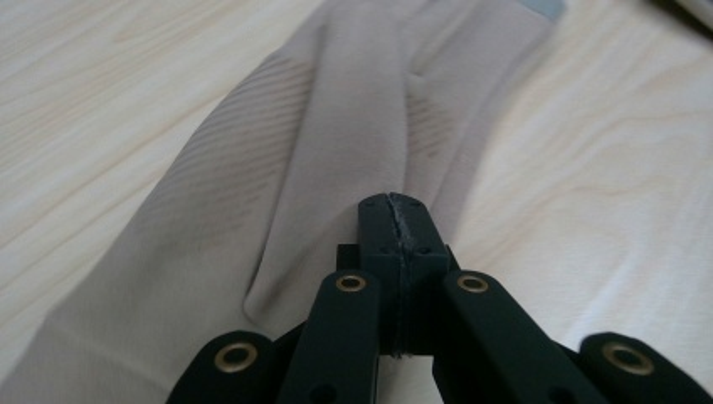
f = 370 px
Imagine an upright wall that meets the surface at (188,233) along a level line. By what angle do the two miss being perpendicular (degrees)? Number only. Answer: 11
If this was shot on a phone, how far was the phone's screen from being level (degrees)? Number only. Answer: 23
